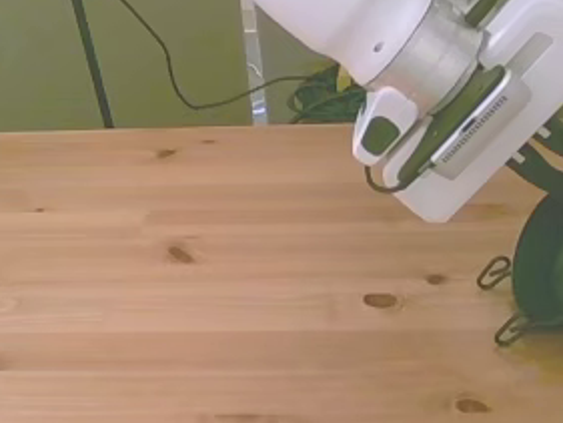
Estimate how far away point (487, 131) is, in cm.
58.7
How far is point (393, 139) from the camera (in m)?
0.578
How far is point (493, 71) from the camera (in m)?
0.567
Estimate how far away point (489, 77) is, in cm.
57.0
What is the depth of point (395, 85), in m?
0.550
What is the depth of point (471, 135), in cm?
59.0
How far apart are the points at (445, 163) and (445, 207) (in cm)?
3.9
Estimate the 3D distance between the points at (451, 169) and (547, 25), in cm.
12.8
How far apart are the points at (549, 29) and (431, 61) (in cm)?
8.6
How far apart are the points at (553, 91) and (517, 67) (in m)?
0.032
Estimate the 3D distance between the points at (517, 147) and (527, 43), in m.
0.083
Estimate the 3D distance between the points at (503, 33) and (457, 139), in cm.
8.7
